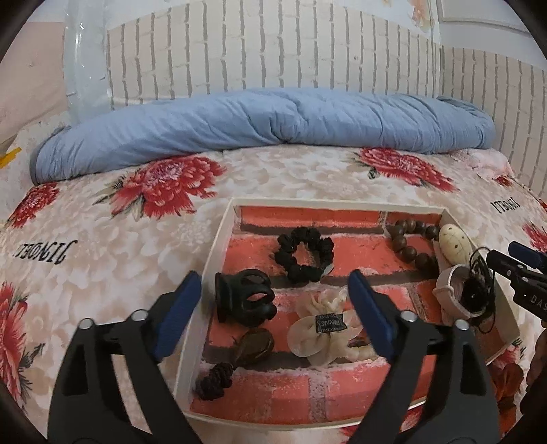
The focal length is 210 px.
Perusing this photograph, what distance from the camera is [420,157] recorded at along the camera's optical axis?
0.55 meters

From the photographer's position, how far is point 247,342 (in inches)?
5.50

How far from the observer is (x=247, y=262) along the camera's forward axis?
0.22 metres

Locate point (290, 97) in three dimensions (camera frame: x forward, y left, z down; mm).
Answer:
(542, -48, -347)

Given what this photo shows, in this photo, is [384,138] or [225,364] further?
[384,138]

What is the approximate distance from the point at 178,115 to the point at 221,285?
0.49 metres

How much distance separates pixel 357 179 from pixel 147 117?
0.56m

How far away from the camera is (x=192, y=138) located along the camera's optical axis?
0.47 metres

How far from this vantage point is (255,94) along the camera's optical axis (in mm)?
528

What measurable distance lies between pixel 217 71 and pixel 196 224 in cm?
78.8

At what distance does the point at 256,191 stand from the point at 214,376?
27.7 centimetres

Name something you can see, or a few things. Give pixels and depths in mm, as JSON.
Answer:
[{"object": "brown stone pendant", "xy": [253, 348], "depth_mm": 136}, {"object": "black scrunchie", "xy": [304, 256], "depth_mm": 224}, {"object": "bed", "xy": [102, 232], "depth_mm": 253}, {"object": "cream scrunchie", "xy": [321, 328], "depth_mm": 142}, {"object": "tray", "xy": [218, 239], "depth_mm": 208}]

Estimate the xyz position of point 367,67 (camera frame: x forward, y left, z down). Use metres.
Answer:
(0.773, -0.462, -0.743)

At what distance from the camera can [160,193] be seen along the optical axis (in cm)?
34.1

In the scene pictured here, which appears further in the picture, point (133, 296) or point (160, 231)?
point (160, 231)

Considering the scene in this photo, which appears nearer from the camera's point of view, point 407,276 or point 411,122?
point 407,276

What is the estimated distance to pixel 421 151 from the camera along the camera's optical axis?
0.57 meters

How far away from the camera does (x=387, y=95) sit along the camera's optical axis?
655 mm
